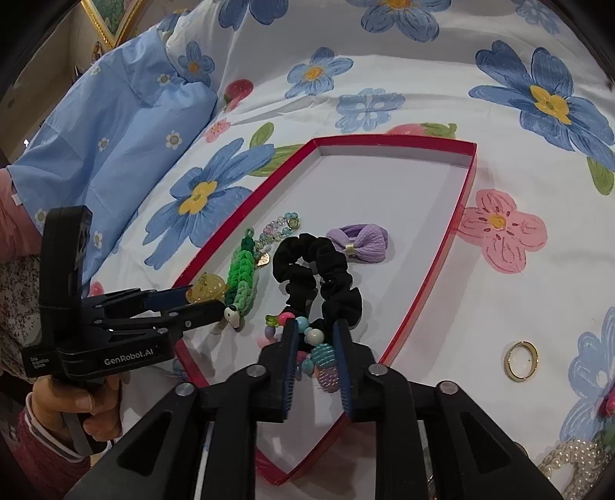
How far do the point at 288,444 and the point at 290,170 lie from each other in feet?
0.934

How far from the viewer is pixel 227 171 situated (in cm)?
35.5

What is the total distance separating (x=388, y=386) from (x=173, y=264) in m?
0.296

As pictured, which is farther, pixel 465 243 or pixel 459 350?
pixel 465 243

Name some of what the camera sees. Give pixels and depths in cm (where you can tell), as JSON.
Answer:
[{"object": "black scrunchie", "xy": [319, 269], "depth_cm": 16.2}, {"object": "clear bead bracelet", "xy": [282, 227]}, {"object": "green braided band", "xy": [240, 277]}, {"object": "gold ring", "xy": [521, 361]}, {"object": "purple bow tie", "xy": [363, 238]}, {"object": "shallow red-rimmed tray", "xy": [467, 180], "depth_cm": 14.0}]

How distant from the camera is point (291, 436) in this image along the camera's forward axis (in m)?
0.116

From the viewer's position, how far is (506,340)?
3.91 inches

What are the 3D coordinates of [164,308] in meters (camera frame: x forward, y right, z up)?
(0.192, -0.142, -0.042)

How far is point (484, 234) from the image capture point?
0.141 m

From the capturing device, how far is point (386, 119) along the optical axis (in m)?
0.271

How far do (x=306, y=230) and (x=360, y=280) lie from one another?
0.081 m

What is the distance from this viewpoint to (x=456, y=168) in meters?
0.185

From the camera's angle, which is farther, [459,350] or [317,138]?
[317,138]

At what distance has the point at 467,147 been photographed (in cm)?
16.6

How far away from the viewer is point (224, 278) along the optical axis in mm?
228

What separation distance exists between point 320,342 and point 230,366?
85 mm

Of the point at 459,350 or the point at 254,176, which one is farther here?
the point at 254,176

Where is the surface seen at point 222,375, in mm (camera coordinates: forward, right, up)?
(164, -71, -88)
